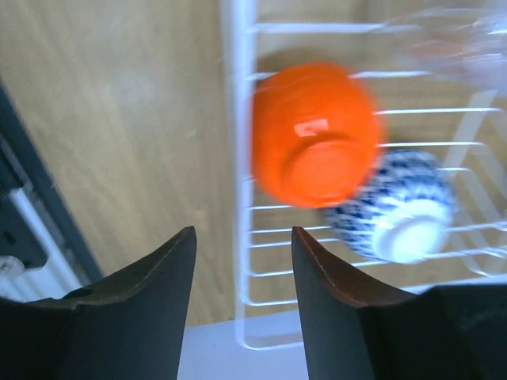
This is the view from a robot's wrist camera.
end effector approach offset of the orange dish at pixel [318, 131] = 2.8 in.
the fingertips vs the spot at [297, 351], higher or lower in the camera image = Higher.
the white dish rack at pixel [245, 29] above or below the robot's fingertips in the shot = Above.
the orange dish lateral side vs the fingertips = Right.
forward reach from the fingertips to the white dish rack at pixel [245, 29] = 5.8 in.
